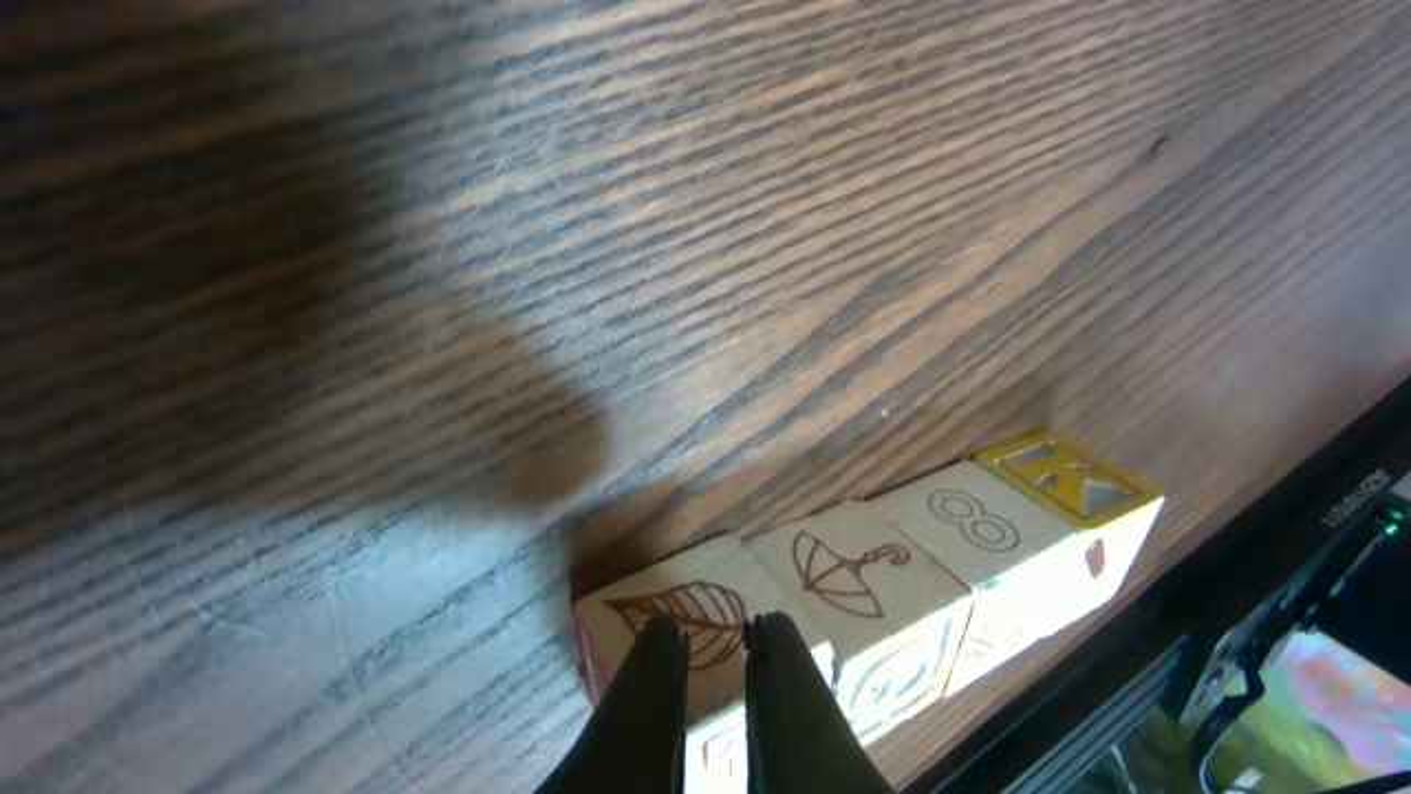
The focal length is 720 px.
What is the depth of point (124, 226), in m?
0.063
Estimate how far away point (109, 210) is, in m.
0.062
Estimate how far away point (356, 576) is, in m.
0.092
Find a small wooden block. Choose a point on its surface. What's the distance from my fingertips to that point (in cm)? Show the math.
Where the fingertips would meet: pixel (700, 652), depth: about 9.5 cm
Small wooden block: pixel (874, 592), depth: about 12.3 cm
Forward = object depth - fingertip depth = 12.3 - 9.5 = 2.8 cm
Right of the fingertips: about 2.9 cm
Down from the fingertips: about -0.1 cm
Straight-line distance = sqrt(forward^2 + right^2 + down^2) = sqrt(2.8^2 + 2.9^2 + (-0.1)^2) = 4.0 cm
